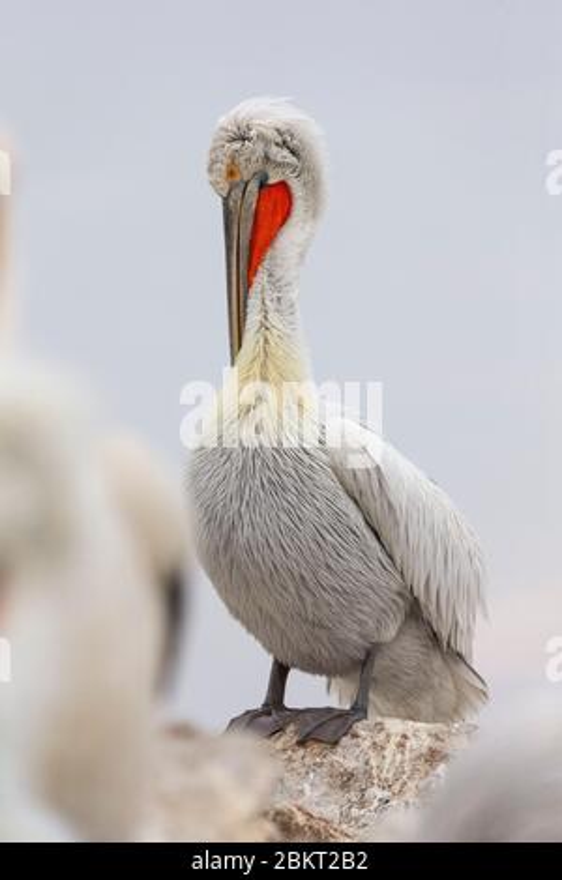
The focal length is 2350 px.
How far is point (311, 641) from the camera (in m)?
4.033
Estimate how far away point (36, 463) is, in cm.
195.0
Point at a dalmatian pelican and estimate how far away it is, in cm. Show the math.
Pixel: (308, 498)
Opposite edges: (229, 117), (375, 712)
Apparent size = √((375 - 229)² + (712 - 117)²) = 613 px
Actual size ≈ 106.0 cm
Distance = focal length · actual size / apparent size = 2350 · 106.0 / 613 = 406.4 cm
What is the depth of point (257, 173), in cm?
415.6
